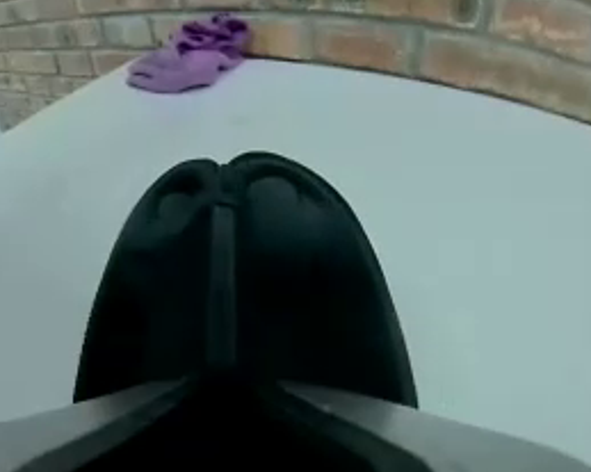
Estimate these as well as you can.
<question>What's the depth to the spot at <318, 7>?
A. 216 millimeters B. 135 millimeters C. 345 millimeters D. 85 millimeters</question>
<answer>C</answer>
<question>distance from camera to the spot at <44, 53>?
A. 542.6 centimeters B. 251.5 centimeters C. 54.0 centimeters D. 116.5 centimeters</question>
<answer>C</answer>
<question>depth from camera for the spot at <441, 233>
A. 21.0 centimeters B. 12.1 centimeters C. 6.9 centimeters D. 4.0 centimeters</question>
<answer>A</answer>
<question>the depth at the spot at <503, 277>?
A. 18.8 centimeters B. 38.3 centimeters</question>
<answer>A</answer>
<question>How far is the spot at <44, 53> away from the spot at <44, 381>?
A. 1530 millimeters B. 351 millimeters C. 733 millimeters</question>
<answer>C</answer>
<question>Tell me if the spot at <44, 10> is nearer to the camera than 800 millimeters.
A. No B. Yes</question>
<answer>B</answer>
